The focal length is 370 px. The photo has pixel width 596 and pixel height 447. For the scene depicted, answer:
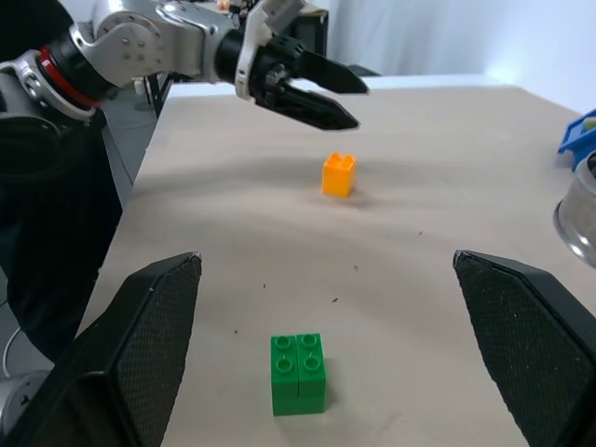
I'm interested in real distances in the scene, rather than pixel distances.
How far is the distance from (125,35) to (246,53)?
0.313 feet

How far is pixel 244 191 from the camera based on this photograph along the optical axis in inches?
16.38

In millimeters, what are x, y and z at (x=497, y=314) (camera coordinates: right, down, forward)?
(46, 21, 81)

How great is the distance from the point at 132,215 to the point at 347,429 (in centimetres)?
28.6

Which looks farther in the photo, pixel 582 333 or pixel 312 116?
pixel 312 116

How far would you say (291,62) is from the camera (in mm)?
322

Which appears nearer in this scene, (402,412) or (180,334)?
(180,334)

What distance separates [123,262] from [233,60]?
0.200 m

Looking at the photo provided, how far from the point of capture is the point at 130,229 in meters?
0.356

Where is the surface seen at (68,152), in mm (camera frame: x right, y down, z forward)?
(-211, -65, 344)

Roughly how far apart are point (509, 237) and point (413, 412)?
22.9 centimetres

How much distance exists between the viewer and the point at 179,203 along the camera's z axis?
39.5 centimetres

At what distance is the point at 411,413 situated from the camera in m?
0.216

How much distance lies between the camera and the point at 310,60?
0.350 meters

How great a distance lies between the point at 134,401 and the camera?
0.061 m

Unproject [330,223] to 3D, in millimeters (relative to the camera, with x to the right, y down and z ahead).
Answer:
(38, 2, 370)

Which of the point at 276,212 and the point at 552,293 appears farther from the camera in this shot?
the point at 276,212

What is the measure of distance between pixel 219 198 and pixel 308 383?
0.251 m

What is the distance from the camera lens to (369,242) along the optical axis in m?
0.348

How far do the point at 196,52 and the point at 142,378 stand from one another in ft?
1.030

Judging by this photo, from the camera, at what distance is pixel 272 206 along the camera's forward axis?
39.3 cm

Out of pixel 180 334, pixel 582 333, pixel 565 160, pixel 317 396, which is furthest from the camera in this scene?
pixel 565 160

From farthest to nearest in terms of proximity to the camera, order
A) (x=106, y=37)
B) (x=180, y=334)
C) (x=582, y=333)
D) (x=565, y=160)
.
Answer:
(x=565, y=160)
(x=106, y=37)
(x=180, y=334)
(x=582, y=333)
